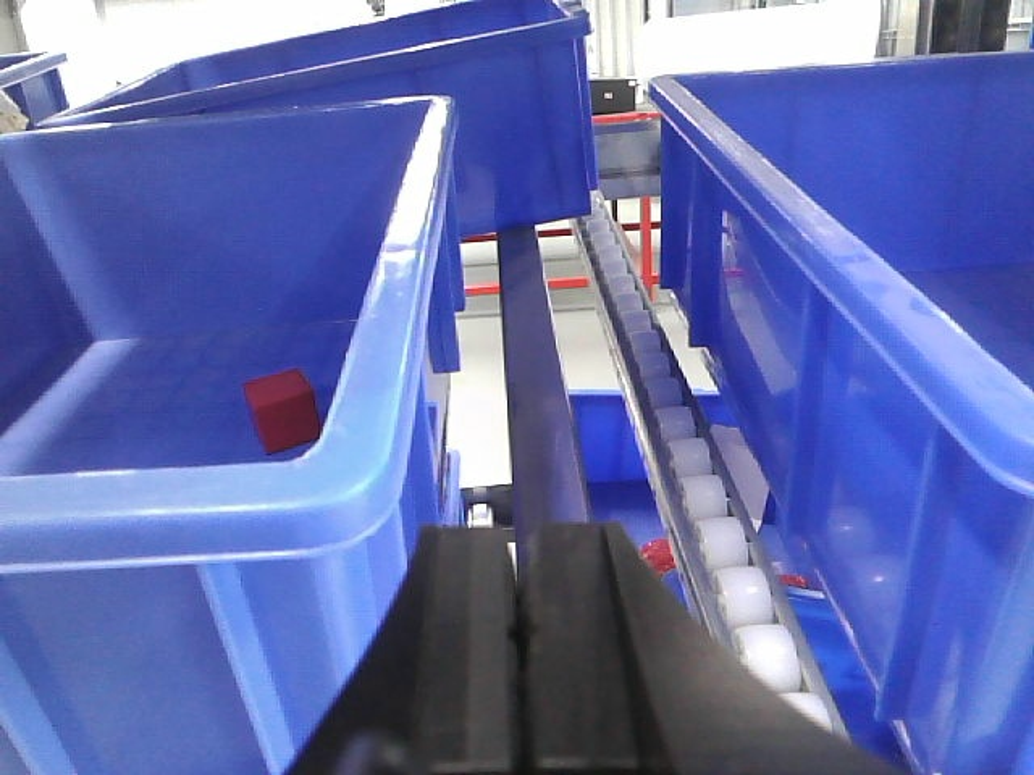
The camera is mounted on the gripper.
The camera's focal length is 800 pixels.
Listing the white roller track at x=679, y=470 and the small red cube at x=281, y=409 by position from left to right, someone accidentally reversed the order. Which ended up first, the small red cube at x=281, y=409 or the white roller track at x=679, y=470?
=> the white roller track
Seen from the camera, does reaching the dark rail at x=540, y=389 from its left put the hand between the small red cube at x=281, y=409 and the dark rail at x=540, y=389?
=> yes
